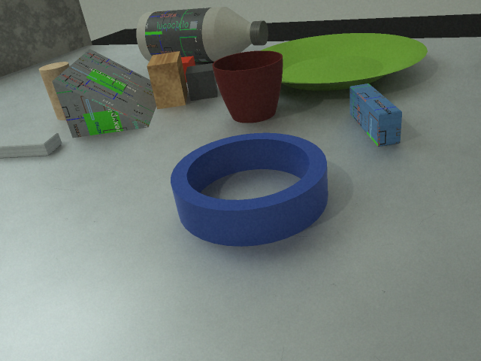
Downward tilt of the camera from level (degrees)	30
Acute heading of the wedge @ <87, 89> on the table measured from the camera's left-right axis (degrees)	88
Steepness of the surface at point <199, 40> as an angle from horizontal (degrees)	87
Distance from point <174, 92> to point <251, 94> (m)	0.113
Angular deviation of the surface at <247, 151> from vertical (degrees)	0
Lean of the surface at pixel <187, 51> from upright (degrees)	22
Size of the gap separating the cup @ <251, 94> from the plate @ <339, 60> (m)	0.008
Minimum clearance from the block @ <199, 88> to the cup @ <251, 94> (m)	0.044
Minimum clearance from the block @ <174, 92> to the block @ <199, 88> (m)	0.005
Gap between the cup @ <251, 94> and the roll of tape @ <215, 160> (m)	0.069
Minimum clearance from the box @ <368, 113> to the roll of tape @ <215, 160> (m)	0.059
